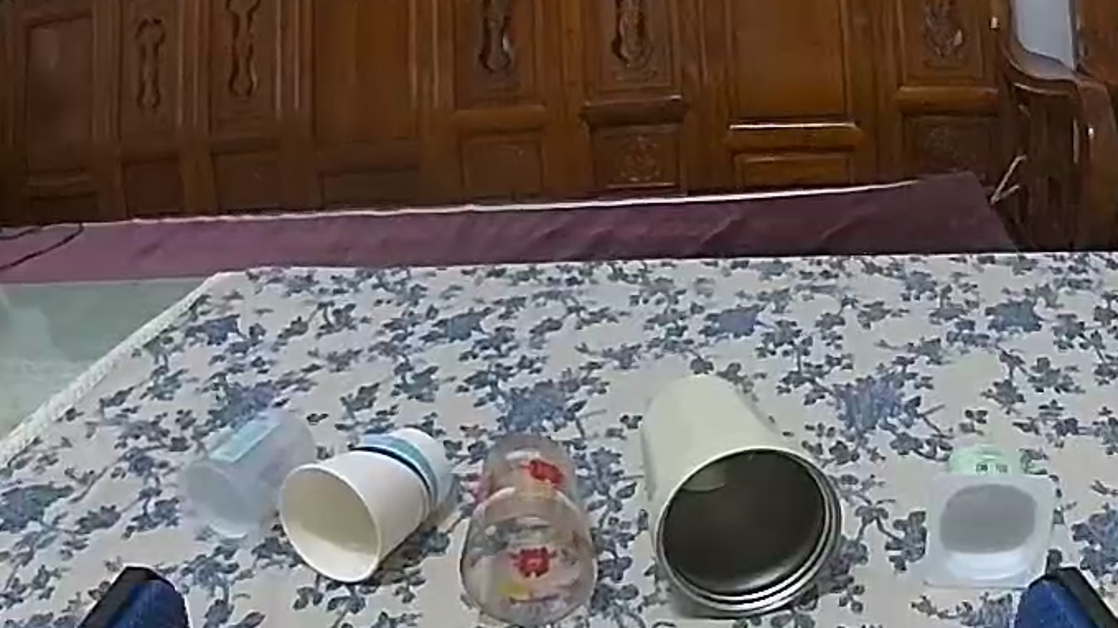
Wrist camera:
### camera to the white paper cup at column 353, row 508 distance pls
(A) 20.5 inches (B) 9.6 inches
A

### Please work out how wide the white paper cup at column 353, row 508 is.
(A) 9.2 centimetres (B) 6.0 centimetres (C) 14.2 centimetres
B

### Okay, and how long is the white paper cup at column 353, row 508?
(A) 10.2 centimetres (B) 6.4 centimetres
A

